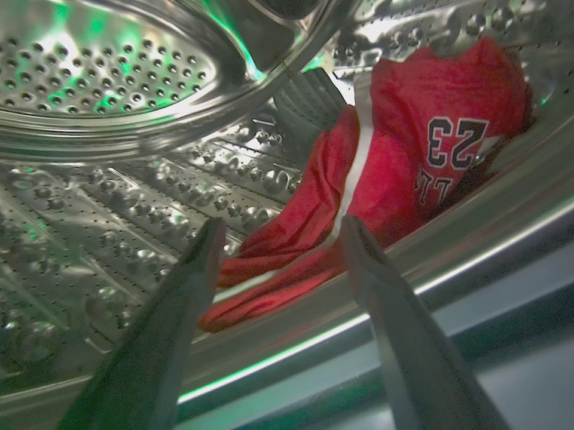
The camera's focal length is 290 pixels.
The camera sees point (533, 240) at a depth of 0.10 m.
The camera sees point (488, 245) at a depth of 0.11 m.
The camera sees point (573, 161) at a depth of 0.10 m.
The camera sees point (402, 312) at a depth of 0.07 m.
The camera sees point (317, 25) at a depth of 0.30 m.
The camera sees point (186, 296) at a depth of 0.08 m.
